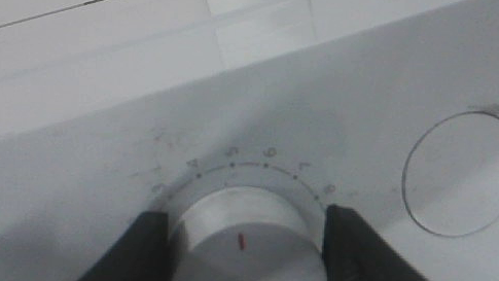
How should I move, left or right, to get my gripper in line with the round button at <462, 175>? Right.
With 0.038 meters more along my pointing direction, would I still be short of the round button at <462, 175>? no
